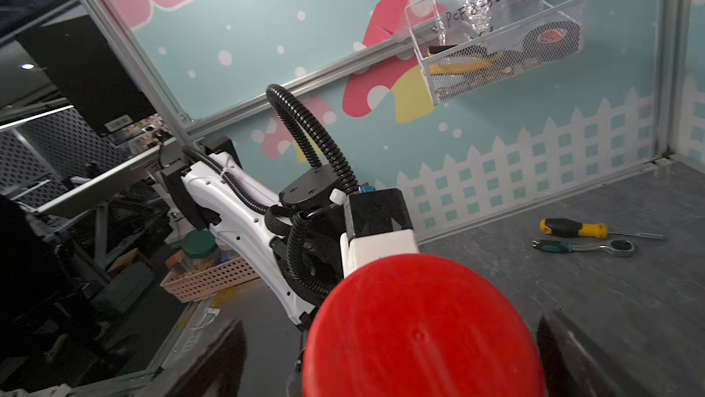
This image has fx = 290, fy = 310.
Q1. The gripper tips — how far from the red lid? (in metres) Number only.
A1. 0.026

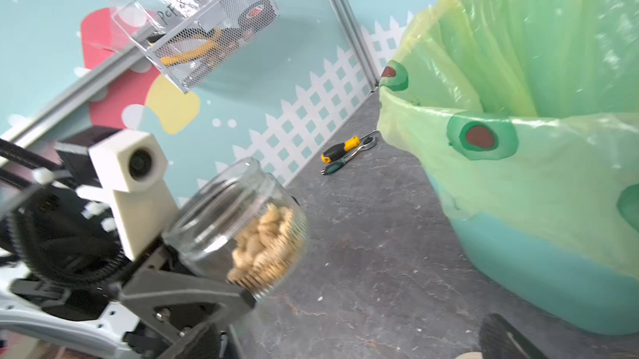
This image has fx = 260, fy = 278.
Q2. The gripper tips — how far from the jar seen at <237, 234>? (in metres) Number only.
A2. 0.100

